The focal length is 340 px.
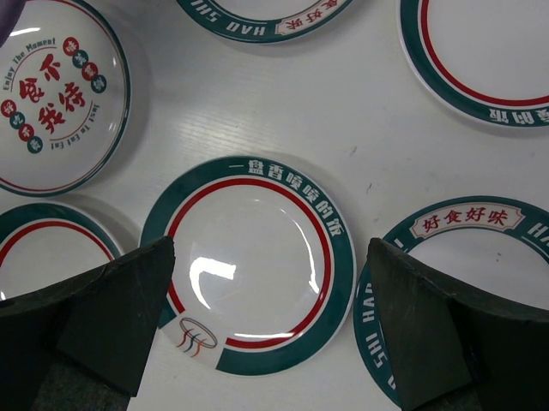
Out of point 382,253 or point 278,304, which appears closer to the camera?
point 382,253

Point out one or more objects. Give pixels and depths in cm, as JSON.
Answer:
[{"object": "bench", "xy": [369, 120], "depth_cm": 29.5}]

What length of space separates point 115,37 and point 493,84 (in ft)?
1.095

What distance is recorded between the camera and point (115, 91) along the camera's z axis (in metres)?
0.330

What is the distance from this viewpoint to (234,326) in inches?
12.41

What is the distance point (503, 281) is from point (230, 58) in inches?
12.21

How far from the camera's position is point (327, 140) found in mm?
301

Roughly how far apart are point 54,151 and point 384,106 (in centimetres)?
32.9

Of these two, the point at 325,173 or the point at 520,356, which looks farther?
the point at 325,173

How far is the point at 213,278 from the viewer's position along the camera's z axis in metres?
0.317

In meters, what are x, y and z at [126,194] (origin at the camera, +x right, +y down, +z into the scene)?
(-0.154, -0.009, 0.333)

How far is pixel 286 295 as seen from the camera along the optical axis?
306mm

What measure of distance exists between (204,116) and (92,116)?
119mm

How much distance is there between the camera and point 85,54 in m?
0.333

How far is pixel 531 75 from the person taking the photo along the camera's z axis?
269 millimetres

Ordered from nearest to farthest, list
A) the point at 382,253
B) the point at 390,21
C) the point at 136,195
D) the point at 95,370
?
the point at 95,370
the point at 382,253
the point at 390,21
the point at 136,195

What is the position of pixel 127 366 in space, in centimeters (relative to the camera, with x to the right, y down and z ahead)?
(-4.9, 5.2, 10.5)

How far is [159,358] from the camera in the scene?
334mm
